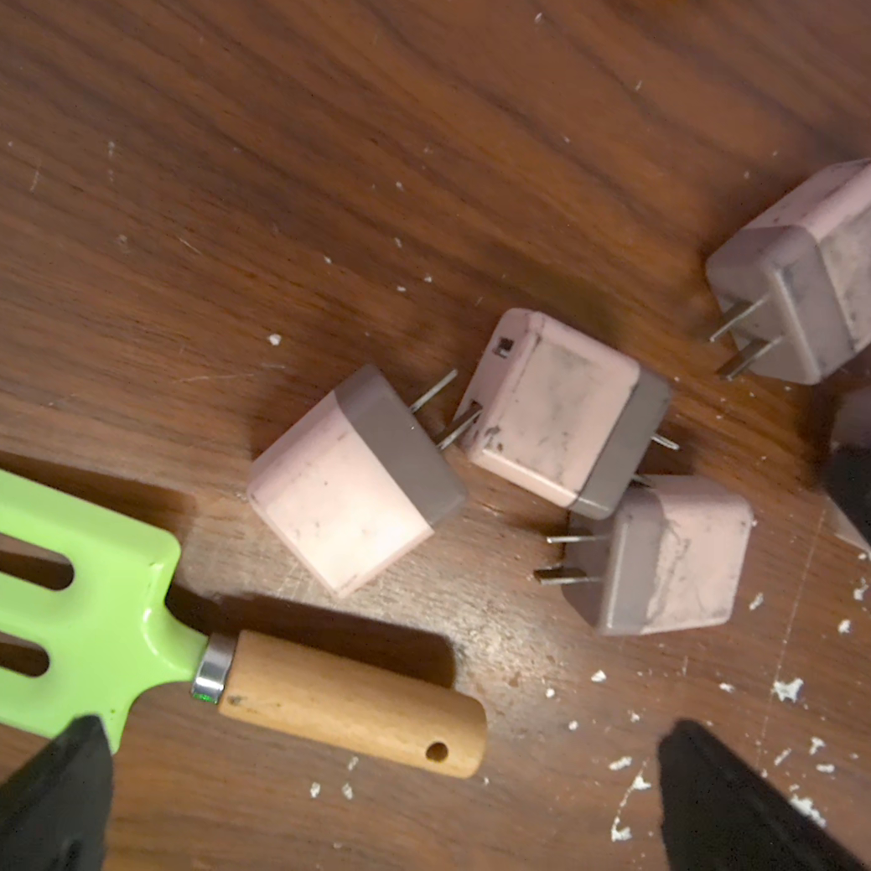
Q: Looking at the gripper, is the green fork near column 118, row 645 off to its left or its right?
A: left
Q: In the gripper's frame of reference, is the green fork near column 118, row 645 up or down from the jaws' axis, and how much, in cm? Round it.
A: down: 4
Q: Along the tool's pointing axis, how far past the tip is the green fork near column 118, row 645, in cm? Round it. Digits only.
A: 5
